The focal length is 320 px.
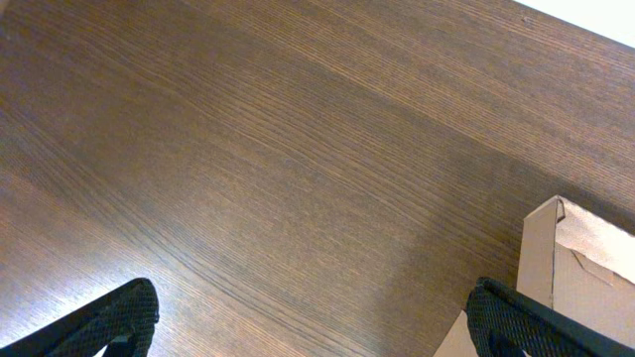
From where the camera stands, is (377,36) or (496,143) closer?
(496,143)

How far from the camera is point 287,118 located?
1.177ft

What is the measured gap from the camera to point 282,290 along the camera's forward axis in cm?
34.5

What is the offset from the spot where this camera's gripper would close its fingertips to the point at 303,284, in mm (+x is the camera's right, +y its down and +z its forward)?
(-16, 78, 248)

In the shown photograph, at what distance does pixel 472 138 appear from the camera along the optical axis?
0.33m

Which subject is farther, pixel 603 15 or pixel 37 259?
pixel 37 259

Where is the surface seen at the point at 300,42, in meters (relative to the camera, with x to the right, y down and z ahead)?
(-0.021, -0.155, 0.364)

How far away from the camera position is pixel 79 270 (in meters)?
0.38

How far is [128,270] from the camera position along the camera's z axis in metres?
0.37

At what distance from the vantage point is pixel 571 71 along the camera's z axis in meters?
0.33

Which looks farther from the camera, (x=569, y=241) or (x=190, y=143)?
(x=190, y=143)

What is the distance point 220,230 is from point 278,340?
134 millimetres

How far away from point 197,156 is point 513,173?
1.116ft

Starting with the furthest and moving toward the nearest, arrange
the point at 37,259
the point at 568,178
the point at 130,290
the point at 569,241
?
1. the point at 37,259
2. the point at 568,178
3. the point at 569,241
4. the point at 130,290

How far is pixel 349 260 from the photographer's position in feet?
1.11

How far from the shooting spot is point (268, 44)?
36.8cm

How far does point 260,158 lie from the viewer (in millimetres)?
359

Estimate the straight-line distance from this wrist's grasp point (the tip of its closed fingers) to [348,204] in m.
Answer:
0.25

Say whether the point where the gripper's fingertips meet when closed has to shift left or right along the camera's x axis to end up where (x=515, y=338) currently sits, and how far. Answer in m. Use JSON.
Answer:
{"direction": "right", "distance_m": 0.047}

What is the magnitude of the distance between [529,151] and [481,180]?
0.06m

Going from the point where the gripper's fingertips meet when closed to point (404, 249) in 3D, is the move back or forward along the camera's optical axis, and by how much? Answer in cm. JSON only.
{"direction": "forward", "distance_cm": 23.8}

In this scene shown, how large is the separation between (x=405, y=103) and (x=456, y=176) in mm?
93

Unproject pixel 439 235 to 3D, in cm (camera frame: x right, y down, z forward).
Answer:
(12.4, 5.8, 33.1)

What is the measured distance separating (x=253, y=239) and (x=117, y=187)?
17.7cm

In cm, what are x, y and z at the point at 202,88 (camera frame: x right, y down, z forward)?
(-13.5, -10.6, 37.4)

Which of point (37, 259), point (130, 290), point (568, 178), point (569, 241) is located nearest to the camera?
point (130, 290)

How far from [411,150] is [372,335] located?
197mm
